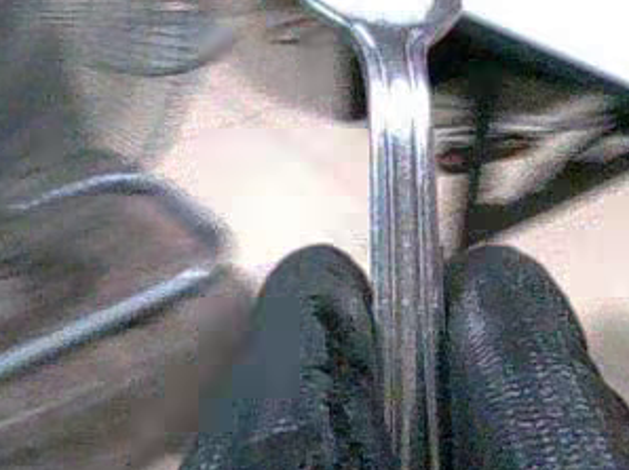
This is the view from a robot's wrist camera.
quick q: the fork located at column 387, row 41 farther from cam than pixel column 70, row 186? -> No.
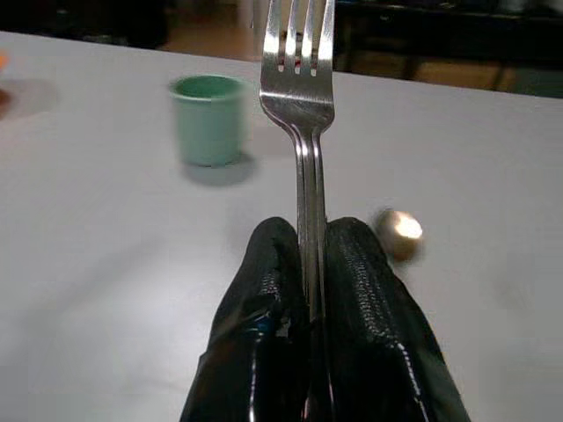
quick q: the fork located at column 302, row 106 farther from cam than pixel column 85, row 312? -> No.
